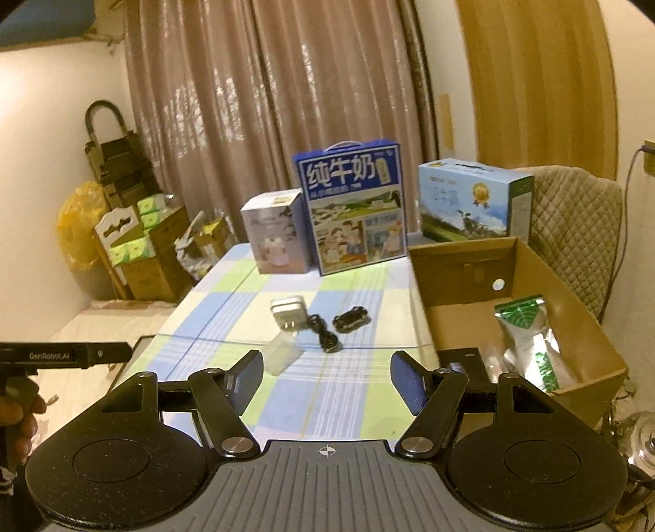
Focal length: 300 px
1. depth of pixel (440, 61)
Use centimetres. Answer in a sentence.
The image puts pixel (440, 61) at a depth of 87.5 cm.
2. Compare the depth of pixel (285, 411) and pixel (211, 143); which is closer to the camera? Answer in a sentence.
Of the two, pixel (285, 411) and pixel (211, 143), the one nearest the camera is pixel (285, 411).
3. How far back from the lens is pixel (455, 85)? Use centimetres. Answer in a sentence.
In this image, the depth of pixel (455, 85) is roughly 76.1 cm.
